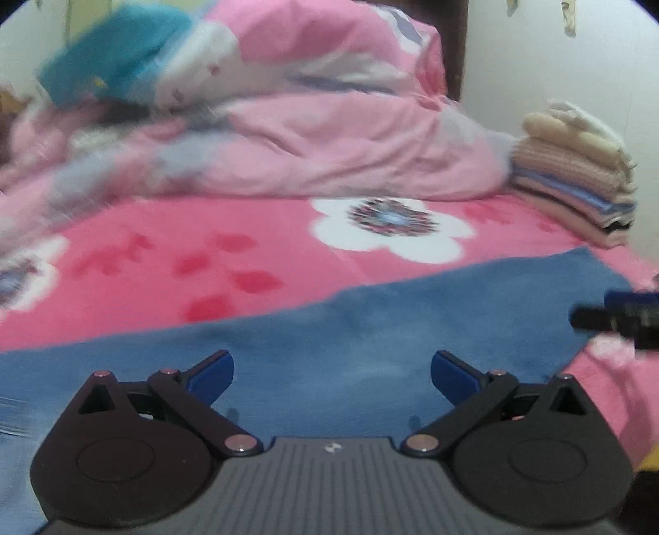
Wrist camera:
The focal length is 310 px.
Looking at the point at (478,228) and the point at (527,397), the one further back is the point at (478,228).
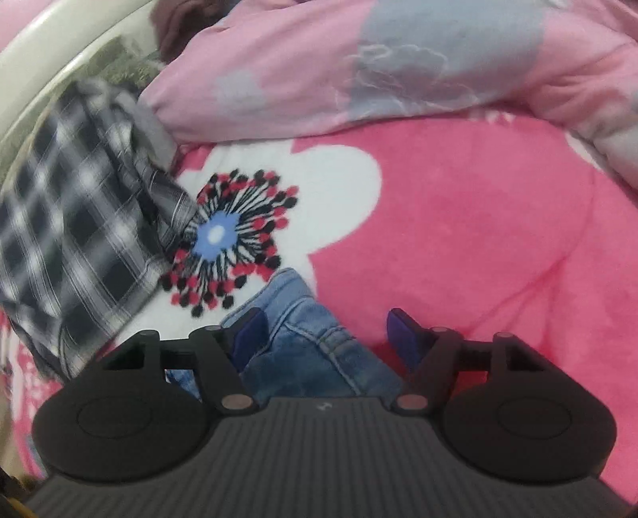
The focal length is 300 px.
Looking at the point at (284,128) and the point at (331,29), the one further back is the point at (284,128).
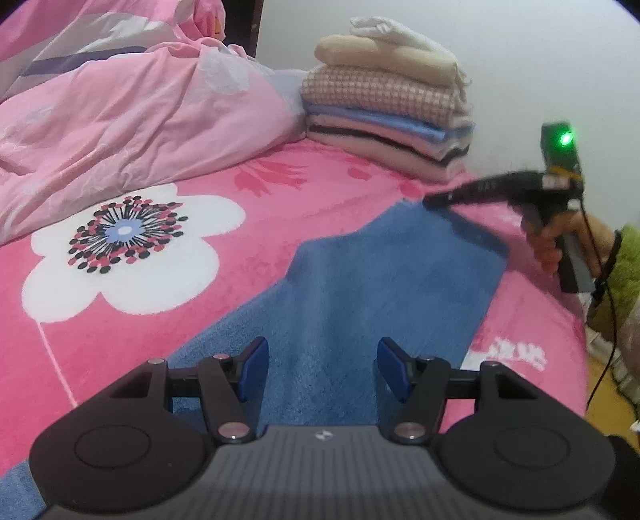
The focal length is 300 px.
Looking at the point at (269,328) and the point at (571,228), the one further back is the point at (571,228).
